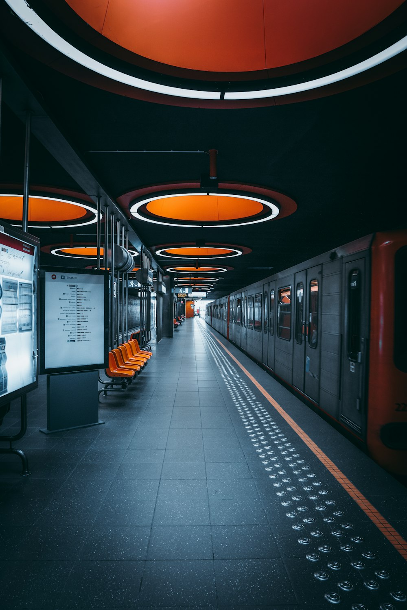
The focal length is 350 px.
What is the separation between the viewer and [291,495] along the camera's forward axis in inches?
118

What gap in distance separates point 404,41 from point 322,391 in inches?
164

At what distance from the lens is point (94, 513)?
2.72 meters

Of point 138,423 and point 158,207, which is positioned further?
point 158,207

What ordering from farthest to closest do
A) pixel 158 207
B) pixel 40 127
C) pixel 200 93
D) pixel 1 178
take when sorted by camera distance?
1. pixel 158 207
2. pixel 1 178
3. pixel 40 127
4. pixel 200 93

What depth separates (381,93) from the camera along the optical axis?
340cm

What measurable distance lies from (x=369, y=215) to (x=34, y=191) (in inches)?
286

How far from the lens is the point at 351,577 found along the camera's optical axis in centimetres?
210

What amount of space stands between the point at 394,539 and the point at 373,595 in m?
0.60

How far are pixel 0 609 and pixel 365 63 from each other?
14.3ft

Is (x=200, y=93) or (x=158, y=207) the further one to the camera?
(x=158, y=207)

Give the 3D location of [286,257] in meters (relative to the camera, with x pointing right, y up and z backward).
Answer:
(3.49, 2.02, -14.92)

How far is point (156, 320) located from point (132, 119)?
51.9 feet

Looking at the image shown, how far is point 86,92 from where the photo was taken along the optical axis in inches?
133

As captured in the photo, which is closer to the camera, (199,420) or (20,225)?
(199,420)

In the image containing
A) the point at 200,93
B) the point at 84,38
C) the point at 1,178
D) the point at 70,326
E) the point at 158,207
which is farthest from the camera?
the point at 158,207

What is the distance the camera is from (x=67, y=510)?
2.77 m

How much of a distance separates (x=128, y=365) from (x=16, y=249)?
187 inches

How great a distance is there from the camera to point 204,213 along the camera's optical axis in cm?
851

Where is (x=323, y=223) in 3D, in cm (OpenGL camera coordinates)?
(305, 208, -902)

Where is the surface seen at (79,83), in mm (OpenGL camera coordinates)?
(-1125, 2009, -3201)

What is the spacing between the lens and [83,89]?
3.33m

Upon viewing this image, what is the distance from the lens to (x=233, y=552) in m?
2.29
